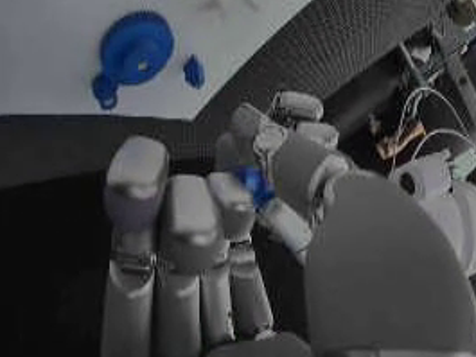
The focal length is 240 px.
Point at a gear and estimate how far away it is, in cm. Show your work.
Position in the image: (137, 45)
Edges: (136, 11), (136, 85)
Apparent span = 85 - 11 = 74 px
Real span ≈ 4.9 cm
Distance = focal length · real span / apparent span = 240 · 4.9 / 74 = 15.9 cm
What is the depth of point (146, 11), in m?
0.147
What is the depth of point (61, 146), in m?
0.200
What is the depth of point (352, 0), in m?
0.291
